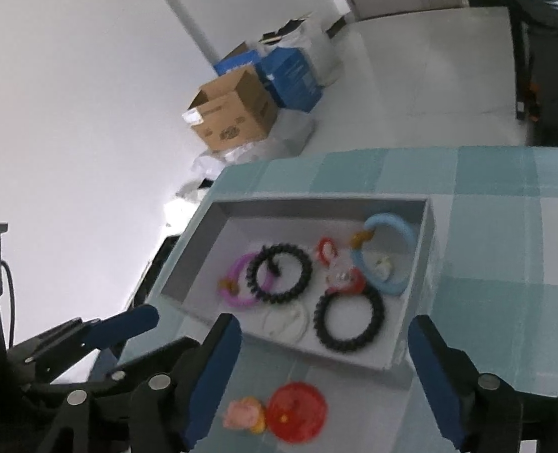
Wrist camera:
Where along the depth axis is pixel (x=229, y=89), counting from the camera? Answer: 1.077 meters
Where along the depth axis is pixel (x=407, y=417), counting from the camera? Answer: 0.142 meters
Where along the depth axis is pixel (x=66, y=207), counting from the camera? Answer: 0.830 meters
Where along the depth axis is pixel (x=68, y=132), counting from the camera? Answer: 0.798 meters
